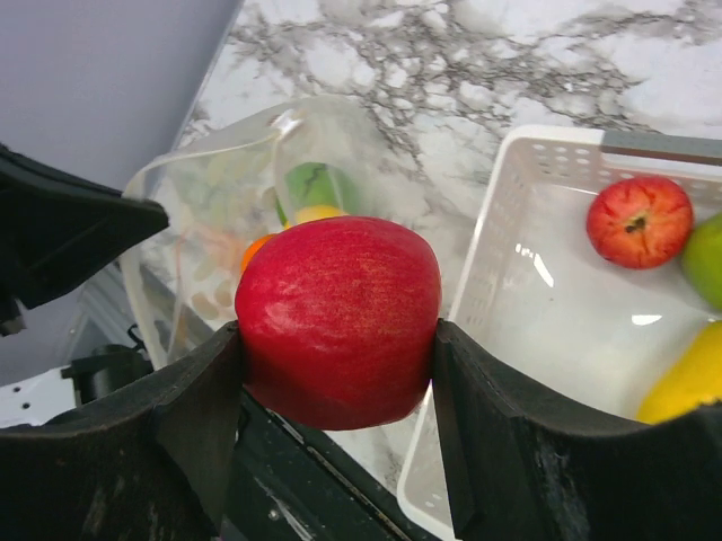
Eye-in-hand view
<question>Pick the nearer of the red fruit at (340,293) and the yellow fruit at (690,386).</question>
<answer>red fruit</answer>
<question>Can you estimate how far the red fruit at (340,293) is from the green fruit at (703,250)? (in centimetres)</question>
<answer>26.5</answer>
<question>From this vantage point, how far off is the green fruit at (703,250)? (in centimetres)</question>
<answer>27.3</answer>
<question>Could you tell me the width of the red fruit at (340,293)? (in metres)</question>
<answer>0.059</answer>
